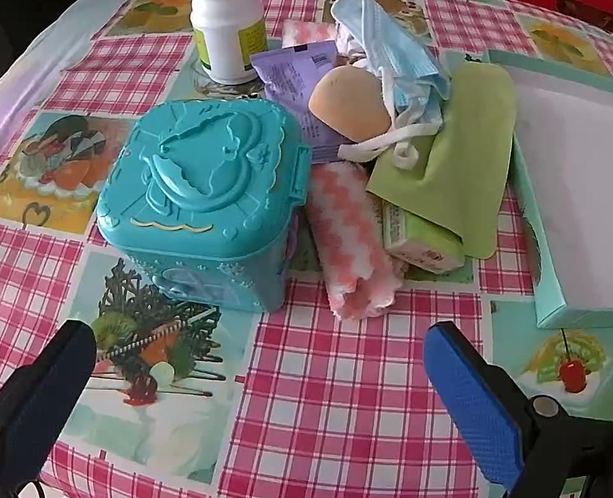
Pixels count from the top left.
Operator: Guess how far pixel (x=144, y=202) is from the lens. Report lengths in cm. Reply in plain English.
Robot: The estimated depth of pixel (x=144, y=202) from the camera is 13.4 cm.
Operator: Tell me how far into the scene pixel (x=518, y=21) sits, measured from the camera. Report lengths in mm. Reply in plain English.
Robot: Looking through the camera, pixel (x=518, y=21) is about 348 mm away.
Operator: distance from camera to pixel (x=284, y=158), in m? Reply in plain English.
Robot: Relative to the camera, pixel (x=284, y=158) sits at a depth of 0.143 m.
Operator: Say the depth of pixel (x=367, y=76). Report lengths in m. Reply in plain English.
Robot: Pixel (x=367, y=76) has a depth from the camera of 0.201 m.
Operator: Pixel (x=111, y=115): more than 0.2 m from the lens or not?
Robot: yes
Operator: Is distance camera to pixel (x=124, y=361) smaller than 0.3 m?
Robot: yes
